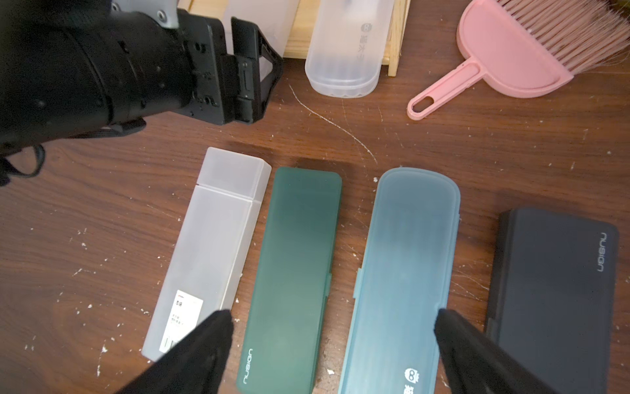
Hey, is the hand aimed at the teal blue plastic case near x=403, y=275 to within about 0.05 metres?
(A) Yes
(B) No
(B) No
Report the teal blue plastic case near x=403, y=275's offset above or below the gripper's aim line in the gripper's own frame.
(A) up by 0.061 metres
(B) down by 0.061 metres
(B) down by 0.061 metres
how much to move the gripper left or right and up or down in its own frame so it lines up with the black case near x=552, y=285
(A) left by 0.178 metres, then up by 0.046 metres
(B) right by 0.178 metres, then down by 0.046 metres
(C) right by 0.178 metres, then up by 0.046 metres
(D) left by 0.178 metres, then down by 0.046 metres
(B) right by 0.178 metres, then down by 0.046 metres
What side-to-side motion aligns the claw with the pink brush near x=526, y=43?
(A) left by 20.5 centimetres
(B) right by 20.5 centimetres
(B) right by 20.5 centimetres
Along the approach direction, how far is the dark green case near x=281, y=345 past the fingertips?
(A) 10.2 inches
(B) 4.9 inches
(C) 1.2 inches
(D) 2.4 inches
(D) 2.4 inches
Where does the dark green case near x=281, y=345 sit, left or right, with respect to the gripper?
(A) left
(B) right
(A) left
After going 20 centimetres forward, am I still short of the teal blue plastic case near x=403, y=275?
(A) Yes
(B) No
(B) No
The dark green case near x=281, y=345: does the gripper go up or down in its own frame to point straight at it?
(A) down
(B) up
(A) down
